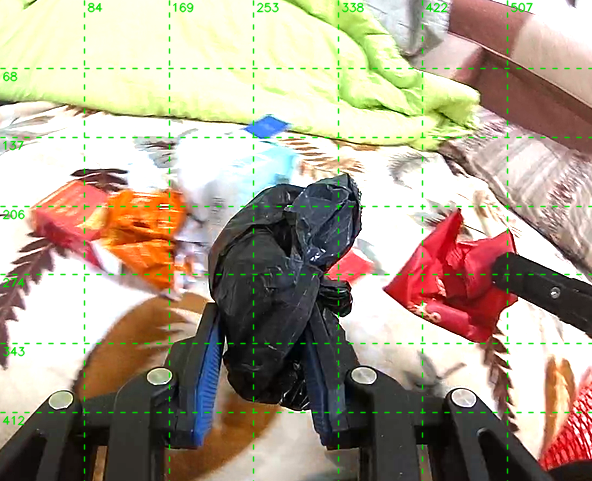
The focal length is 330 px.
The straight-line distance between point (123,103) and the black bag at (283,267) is 440 mm.
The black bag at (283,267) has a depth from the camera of 97 mm.
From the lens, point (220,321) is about 104 mm away.
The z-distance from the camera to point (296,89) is 564 mm.
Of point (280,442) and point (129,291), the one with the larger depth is point (129,291).
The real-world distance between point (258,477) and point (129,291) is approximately 140 mm.
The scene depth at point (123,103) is 402 mm.
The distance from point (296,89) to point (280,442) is 562 mm.
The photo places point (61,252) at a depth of 196 mm.
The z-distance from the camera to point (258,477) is 130 mm.
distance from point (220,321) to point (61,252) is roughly 171 mm
